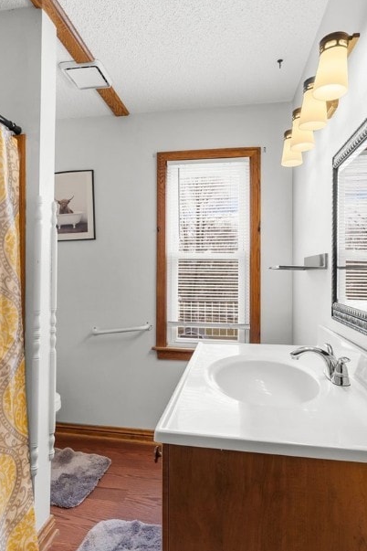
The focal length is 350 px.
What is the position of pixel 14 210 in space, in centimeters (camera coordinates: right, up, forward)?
(-71, 27, 145)

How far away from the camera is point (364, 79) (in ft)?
3.92

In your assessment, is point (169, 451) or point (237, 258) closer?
point (169, 451)

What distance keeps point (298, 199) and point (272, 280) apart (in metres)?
0.58

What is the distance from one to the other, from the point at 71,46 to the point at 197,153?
41.8 inches

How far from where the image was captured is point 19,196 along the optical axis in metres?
1.51

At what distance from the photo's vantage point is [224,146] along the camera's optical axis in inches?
100

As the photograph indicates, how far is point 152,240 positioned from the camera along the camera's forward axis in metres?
2.62

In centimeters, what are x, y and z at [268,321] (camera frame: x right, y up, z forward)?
(60, -32, 251)

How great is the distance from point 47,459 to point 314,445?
52.6 inches

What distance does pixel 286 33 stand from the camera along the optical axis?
71.3 inches

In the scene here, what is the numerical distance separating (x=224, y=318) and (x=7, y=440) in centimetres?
159

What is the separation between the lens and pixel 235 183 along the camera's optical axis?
8.39 feet

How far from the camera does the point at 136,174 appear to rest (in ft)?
8.66

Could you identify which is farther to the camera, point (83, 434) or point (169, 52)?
point (83, 434)

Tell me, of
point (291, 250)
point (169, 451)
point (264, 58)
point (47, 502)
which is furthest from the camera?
point (291, 250)

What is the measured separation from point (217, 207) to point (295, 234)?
574 mm

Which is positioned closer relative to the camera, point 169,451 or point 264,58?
point 169,451

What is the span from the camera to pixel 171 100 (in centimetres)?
246

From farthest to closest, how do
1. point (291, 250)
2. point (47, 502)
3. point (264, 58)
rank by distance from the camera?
point (291, 250) → point (264, 58) → point (47, 502)

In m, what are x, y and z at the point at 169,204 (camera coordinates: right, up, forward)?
(-0.11, 0.53, 2.62)

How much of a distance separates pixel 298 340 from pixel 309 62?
1624mm

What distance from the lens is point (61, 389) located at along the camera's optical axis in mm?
2696
